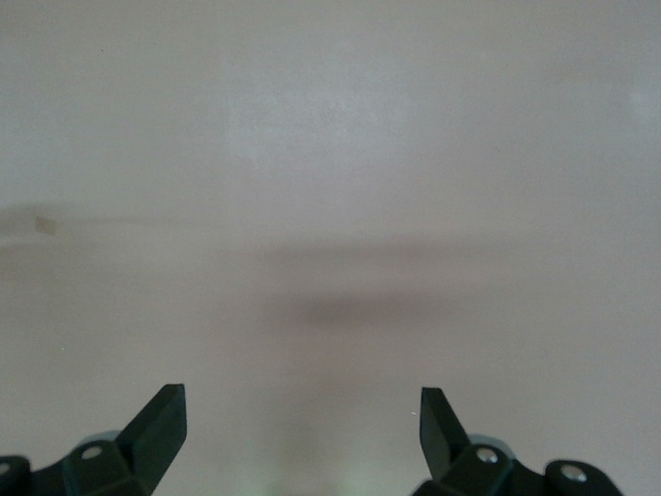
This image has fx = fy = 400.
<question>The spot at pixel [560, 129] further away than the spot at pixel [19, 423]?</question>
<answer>nope</answer>
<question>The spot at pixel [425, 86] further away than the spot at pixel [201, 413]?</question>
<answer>nope</answer>
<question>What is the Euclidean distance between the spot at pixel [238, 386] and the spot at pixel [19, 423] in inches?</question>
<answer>14.4</answer>
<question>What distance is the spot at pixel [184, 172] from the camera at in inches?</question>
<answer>22.2</answer>
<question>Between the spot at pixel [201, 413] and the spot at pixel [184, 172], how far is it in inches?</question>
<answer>14.9</answer>
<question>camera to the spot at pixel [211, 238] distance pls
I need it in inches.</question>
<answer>22.8</answer>
